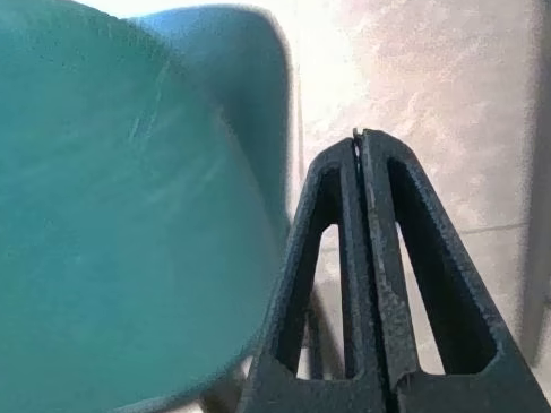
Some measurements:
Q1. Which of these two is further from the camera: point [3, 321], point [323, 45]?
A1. Point [323, 45]

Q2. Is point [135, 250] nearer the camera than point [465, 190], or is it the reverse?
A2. Point [135, 250]

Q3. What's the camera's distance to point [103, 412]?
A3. 441 mm

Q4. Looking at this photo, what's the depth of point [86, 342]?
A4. 382 mm

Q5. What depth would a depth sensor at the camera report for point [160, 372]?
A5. 422 mm

